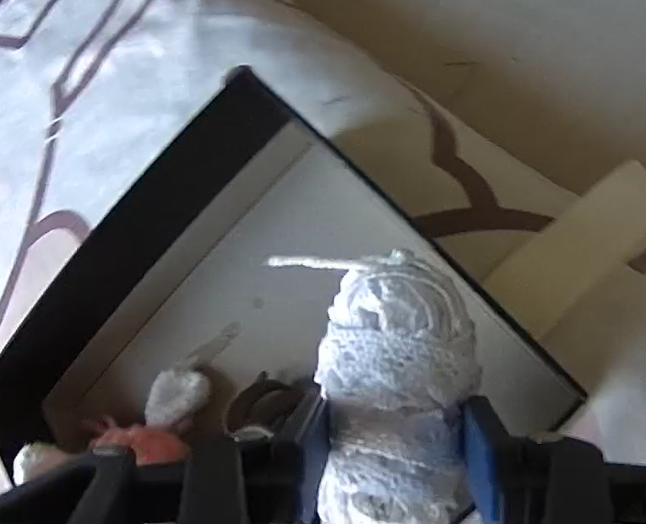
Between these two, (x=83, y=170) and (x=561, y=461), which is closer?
(x=561, y=461)

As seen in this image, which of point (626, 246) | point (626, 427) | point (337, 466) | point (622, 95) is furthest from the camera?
point (622, 95)

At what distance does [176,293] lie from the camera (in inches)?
11.87

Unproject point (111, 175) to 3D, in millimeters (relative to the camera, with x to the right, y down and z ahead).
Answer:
(-124, -49, 351)

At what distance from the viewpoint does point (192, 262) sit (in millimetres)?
297

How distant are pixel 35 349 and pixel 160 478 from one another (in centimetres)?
20.8

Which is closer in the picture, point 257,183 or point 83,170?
point 257,183

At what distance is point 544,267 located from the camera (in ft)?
0.789

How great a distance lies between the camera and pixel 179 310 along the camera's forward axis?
0.299 m

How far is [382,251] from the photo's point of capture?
0.264 metres

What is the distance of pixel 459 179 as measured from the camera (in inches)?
10.75

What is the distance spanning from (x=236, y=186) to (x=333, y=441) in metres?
0.170

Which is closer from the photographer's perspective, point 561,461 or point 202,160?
point 561,461

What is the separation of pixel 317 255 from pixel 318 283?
0.042 ft

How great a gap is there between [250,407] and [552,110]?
31.2cm

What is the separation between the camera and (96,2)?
416 mm

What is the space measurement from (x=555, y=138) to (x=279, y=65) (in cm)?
21.2

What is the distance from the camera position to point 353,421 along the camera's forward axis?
0.433 ft

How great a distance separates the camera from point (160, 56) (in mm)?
362

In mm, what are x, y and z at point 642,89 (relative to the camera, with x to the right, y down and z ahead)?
(230, -127, 403)

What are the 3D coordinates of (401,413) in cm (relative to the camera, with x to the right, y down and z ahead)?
(1.6, 3.2, 13.0)

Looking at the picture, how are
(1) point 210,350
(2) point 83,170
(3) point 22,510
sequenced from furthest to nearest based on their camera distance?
1. (2) point 83,170
2. (1) point 210,350
3. (3) point 22,510

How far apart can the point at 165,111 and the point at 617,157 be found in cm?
29.9
